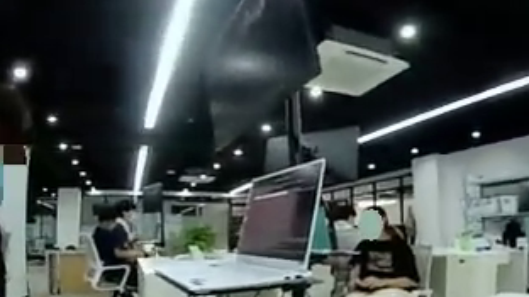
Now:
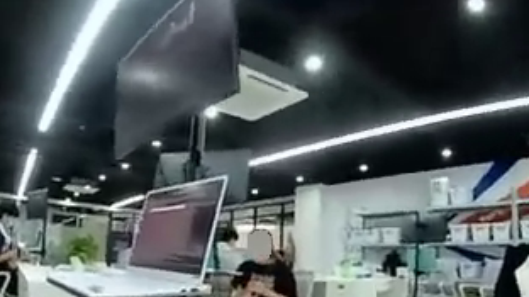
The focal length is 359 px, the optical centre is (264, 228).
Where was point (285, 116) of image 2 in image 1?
[390, 87]
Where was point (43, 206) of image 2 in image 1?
[158, 199]
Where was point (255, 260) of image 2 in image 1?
[370, 239]
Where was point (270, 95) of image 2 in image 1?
[371, 69]
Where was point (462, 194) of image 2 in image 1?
out of view
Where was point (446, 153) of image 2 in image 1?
out of view
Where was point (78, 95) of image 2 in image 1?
[180, 90]
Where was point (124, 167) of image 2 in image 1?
[237, 154]
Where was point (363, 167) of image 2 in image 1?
[476, 133]
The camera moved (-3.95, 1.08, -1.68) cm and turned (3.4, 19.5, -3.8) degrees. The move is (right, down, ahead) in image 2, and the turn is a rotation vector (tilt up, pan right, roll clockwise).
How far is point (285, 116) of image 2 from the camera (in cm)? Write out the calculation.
Match in image 1: (390, 87)
Lens distortion: too large to triangulate
Estimated depth ≈ 436.7 cm
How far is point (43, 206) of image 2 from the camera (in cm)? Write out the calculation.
Match in image 1: (158, 199)
Lens distortion: too large to triangulate
Estimated depth ≈ 364.1 cm
